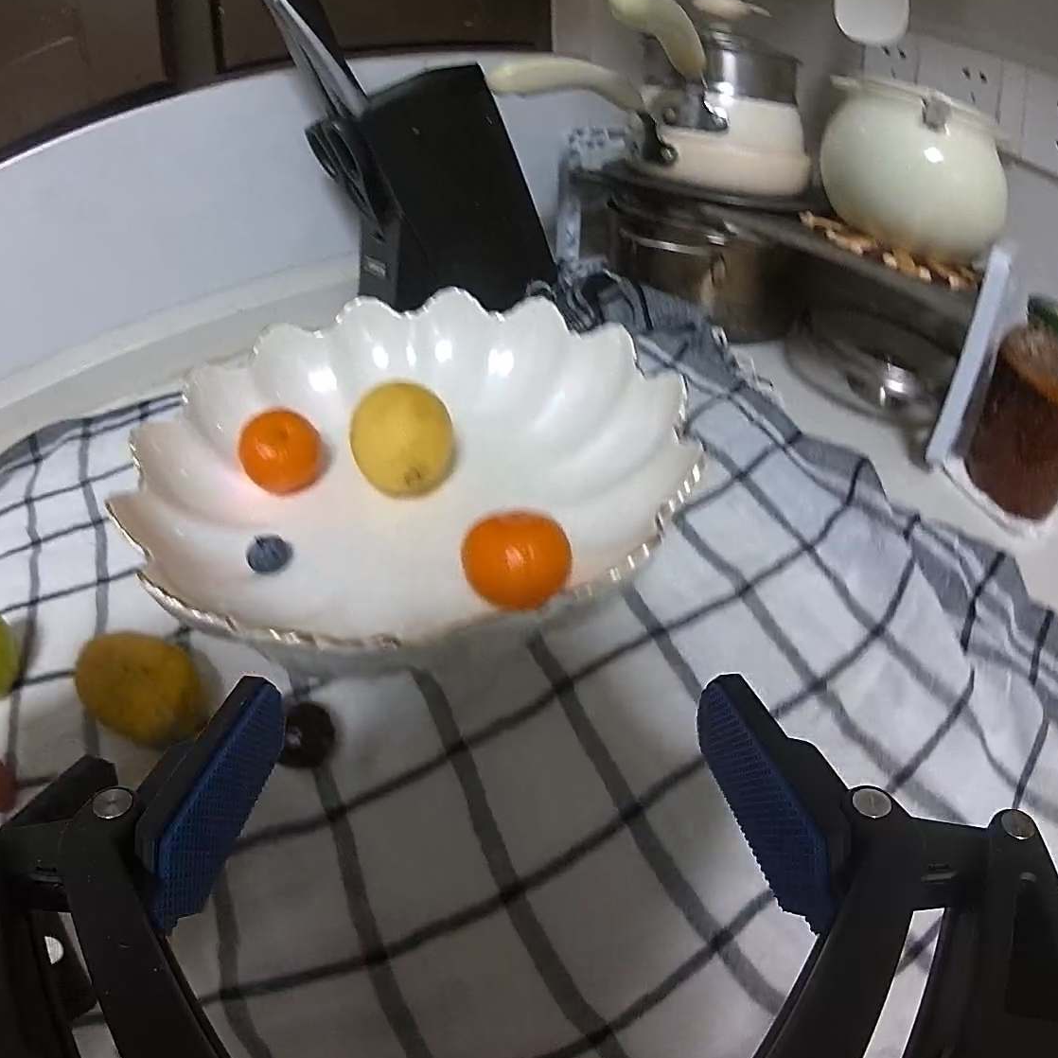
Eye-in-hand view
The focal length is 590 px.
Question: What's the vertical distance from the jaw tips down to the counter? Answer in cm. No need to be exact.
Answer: 10

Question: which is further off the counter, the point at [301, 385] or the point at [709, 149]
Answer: point at [709, 149]

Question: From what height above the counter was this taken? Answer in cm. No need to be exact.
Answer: 21

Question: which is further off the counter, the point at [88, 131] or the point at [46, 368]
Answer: point at [88, 131]

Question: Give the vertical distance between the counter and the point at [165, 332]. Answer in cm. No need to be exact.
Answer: 4

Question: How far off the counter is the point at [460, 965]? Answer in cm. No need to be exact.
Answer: 0

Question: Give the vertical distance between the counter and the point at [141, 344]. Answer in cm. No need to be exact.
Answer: 4

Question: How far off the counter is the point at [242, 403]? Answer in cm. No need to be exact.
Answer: 4

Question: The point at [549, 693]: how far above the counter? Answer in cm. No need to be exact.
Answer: 0

